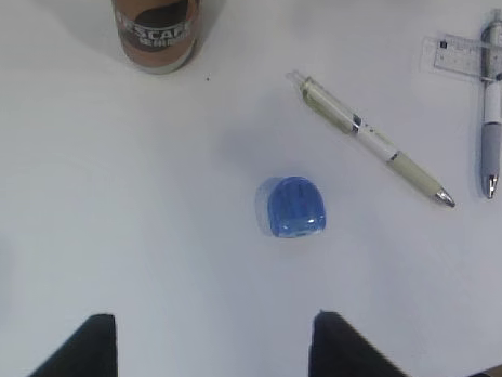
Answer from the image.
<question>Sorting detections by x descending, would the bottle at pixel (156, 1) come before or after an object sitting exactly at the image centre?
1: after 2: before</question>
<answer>1: after</answer>
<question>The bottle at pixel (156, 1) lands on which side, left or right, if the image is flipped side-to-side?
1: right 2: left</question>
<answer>1: right</answer>
